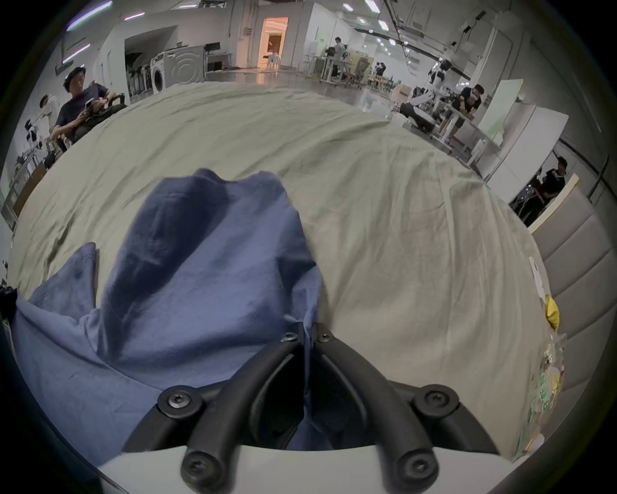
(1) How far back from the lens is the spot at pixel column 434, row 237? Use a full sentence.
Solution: In this image, the depth of the spot at pixel column 434, row 237 is roughly 0.183 m.
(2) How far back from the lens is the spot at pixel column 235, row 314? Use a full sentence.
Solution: In this image, the depth of the spot at pixel column 235, row 314 is roughly 0.095 m.
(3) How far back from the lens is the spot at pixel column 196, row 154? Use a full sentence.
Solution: In this image, the depth of the spot at pixel column 196, row 154 is roughly 0.187 m.
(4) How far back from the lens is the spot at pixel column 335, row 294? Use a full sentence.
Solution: In this image, the depth of the spot at pixel column 335, row 294 is roughly 0.128 m.
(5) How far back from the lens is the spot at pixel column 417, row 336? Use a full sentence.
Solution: In this image, the depth of the spot at pixel column 417, row 336 is roughly 0.120 m.
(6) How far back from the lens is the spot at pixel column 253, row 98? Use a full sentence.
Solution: In this image, the depth of the spot at pixel column 253, row 98 is roughly 0.350 m.
